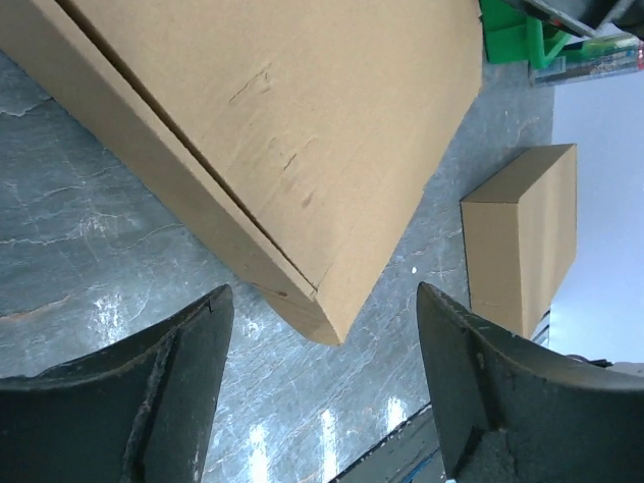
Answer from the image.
[request] how far the spot at column 228, row 159 from the spot at column 575, row 218
(in centimeters) A rough figure will do. Don't use digits.
[reply] sixty-one centimetres
[request] Could you estimate how far the spot at column 405, row 282 is from the camera? (in centimeters) A rough figure will do. Don't use digits.
[reply] thirty-seven centimetres
[request] How far are the spot at column 349, row 44 and the spot at column 444, row 225 from each other? (in centimeters) A rough figure will do. Don't use digits.
[reply] twenty-seven centimetres
[request] Let me know the depth of the spot at column 487, row 342. (in centimeters) A rough figure will do. Don't use digits.
[reply] nine centimetres
[request] In terms of depth, which comes first from the camera: the spot at column 575, row 218 or the spot at column 349, row 44?
[reply] the spot at column 349, row 44
[request] I need the depth offset of the spot at column 444, row 225 relative to the spot at column 343, row 108, please. (in centimeters) A rough figure will do. Don't use digits.
[reply] twenty-two centimetres
[request] Range to the spot at column 228, row 159? (in centimeters) A rough figure will do. Don't use digits.
[reply] fifteen centimetres
